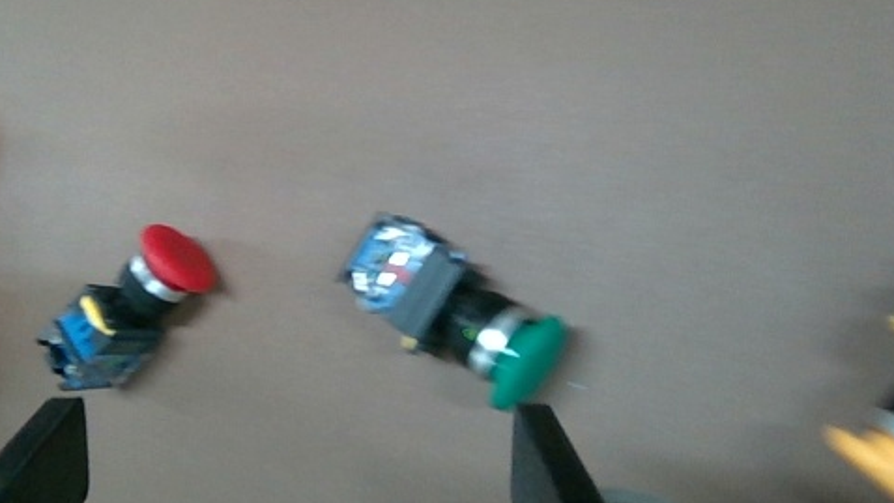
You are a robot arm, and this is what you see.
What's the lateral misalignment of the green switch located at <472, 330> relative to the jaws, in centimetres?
Best guess: 5.2 centimeters to the right.
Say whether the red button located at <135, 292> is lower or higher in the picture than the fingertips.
The red button located at <135, 292> is higher in the picture.
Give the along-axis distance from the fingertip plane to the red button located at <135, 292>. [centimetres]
Approx. 15.1 centimeters.
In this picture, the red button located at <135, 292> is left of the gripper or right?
Left, that's it.
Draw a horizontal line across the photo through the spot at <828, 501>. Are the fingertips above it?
Yes.
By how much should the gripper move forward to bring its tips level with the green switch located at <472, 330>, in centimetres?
I'd say 8.6 centimeters.
